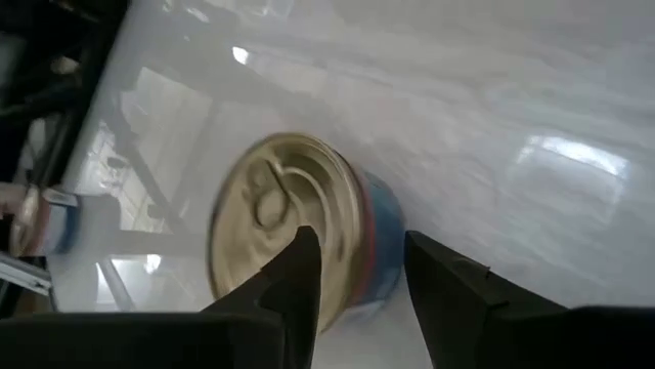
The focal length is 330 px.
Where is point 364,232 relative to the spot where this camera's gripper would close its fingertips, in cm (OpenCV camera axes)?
(0.1, -0.3, 0.5)

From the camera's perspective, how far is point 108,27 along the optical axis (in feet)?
1.511

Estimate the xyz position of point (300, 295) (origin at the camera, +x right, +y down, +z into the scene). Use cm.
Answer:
(-0.8, 2.7, 8.2)

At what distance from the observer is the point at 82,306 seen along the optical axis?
1.177 ft

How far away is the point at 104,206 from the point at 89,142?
5.49 inches

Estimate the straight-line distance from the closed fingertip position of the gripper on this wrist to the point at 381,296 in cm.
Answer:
4.1

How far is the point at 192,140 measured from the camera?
28.0cm

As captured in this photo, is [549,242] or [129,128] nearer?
[549,242]

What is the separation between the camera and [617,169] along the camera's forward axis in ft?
0.350

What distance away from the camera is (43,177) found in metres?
0.476

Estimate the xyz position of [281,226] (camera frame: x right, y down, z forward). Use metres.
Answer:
(-0.021, 0.017, 0.137)

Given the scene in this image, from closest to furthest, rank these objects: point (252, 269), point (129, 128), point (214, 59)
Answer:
point (252, 269) < point (214, 59) < point (129, 128)

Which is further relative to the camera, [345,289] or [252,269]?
[252,269]

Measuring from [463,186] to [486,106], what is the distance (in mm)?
35

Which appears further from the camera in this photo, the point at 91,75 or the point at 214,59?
the point at 91,75

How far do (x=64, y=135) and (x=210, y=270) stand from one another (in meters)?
0.472

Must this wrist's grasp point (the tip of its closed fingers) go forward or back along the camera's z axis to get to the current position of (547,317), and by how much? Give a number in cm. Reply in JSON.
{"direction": "back", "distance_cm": 6.0}

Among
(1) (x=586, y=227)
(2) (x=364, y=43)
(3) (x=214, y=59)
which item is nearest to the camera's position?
(1) (x=586, y=227)

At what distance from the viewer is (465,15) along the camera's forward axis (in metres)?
0.150

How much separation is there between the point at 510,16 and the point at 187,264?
251mm

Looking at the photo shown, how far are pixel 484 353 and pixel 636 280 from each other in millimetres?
71

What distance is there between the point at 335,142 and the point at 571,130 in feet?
0.350

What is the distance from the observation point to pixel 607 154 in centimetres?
10.9

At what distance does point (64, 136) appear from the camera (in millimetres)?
472

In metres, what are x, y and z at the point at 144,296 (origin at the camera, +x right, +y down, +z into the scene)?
(-0.160, 0.094, 0.279)

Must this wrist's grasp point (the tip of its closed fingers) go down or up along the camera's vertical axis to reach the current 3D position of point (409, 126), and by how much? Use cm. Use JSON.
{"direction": "up", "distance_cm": 4.7}

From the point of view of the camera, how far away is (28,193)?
405mm
